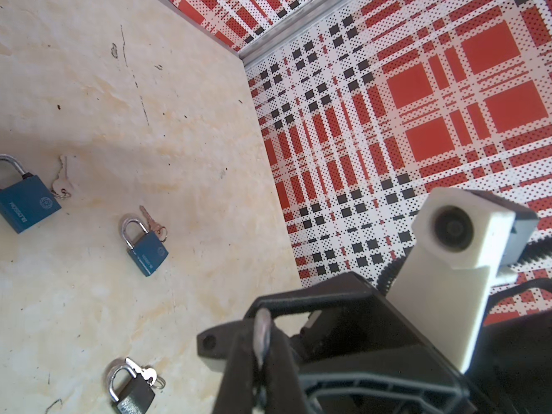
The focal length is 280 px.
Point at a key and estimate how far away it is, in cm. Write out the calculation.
Position in the image: (154, 226)
Edge pixels: (140, 210), (166, 237)
Size in the image = √((166 - 140)² + (237 - 210)²) = 37 px
Actual size ≈ 4.5 cm
Distance = focal length × actual size / size in the image = 280 × 4.5 / 37 = 34.1 cm
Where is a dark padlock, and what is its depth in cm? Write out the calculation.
Position in the image: (134, 397)
Edge pixels: (109, 376), (145, 412)
Size in the image = √((145 - 109)² + (412 - 376)²) = 51 px
Actual size ≈ 4.7 cm
Distance = focal length × actual size / size in the image = 280 × 4.7 / 51 = 25.8 cm
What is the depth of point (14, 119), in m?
0.258
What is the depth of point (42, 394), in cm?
21.9
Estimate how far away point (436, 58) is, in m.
0.568
